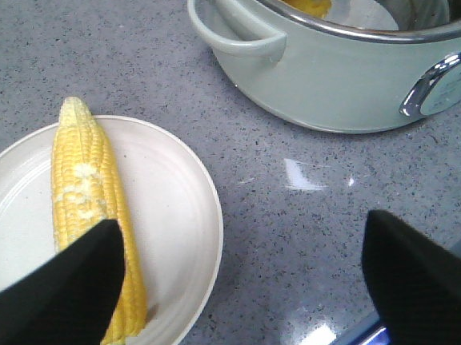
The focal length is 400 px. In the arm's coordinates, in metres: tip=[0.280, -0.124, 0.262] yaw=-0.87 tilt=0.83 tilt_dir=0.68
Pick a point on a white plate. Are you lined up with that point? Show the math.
White plate: pixel (176, 207)
Going straight down, the gripper lands at: (232, 293)
Error right in the picture ~ -0.046 m
Error up in the picture ~ 0.064 m
Picture right, in the arm's axes = (cos(yaw), sin(yaw)) = (cos(-0.87), sin(-0.87)) = (0.645, -0.764)
Picture up, in the arm's axes = (-sin(yaw), cos(yaw)) = (0.764, 0.645)
Move = error right * picture right + error up * picture up = -0.046 * (0.645, -0.764) + 0.064 * (0.764, 0.645) = (0.019, 0.076) m
Target = tip + move = (0.280, -0.124) + (0.019, 0.076) = (0.299, -0.048) m
Length of the move = sqrt(0.019**2 + 0.076**2) = 0.078 m
Lined up (within 0.02 m)? 0.078 >= 0.02, so no
